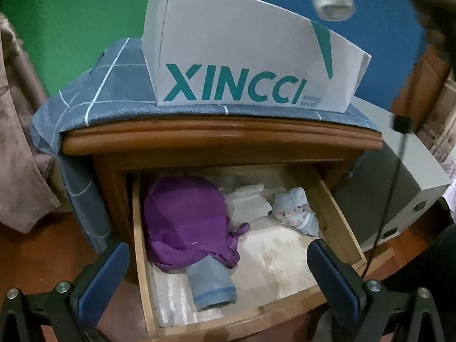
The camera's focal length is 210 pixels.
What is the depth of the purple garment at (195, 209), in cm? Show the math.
Physical span ≈ 12.5 cm
Opposite edges: (194, 177), (197, 261)
Apparent span = √((197 - 194)² + (261 - 177)²) = 84 px
Depth = focal length · physical span / apparent span = 210 · 12.5 / 84 = 31.2 cm
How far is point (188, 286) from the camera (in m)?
0.290
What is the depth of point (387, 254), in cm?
24.3
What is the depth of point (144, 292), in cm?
21.1
